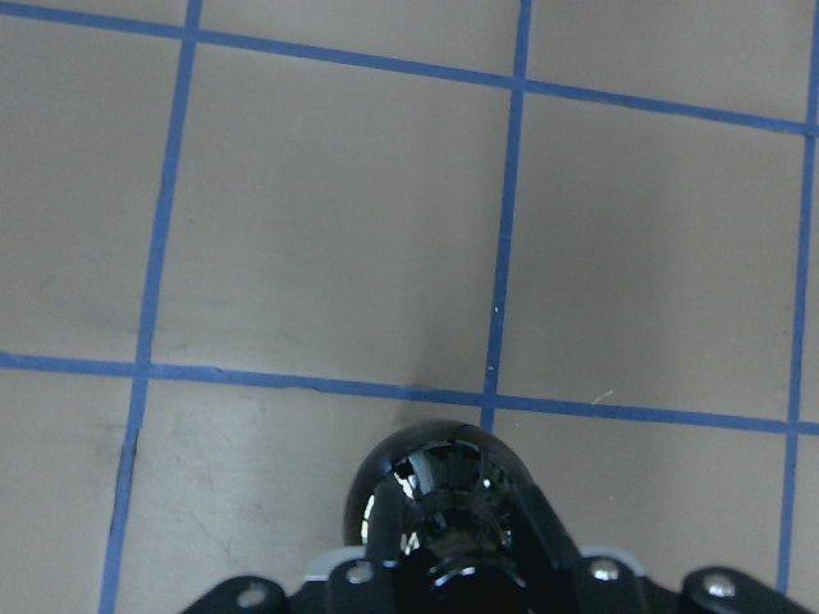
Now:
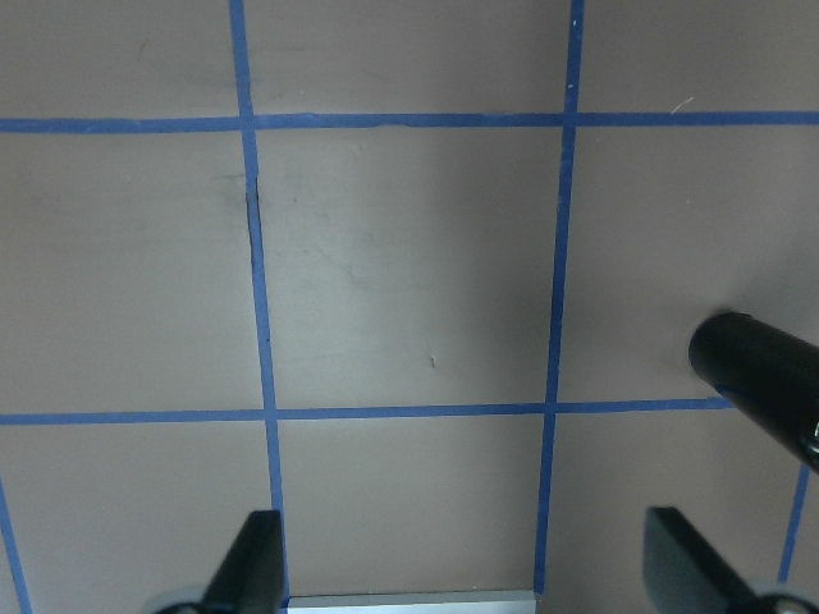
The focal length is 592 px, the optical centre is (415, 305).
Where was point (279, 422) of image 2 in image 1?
out of view
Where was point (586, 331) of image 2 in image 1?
out of view
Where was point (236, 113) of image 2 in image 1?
[131, 359]
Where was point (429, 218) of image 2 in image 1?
[329, 493]
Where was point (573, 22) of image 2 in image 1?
[495, 308]
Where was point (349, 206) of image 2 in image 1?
[240, 471]
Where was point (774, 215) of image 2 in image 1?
[704, 521]
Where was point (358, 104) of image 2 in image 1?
[267, 363]
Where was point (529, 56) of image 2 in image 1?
[449, 335]
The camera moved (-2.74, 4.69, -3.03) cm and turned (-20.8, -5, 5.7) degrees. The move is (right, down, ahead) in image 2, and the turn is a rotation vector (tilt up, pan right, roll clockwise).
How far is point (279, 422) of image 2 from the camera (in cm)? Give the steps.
In image 1: out of view, so can't triangulate
Estimated depth ≈ 50.5 cm
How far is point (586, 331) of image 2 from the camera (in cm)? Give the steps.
In image 1: out of view, so can't triangulate
Estimated depth ≈ 49.4 cm
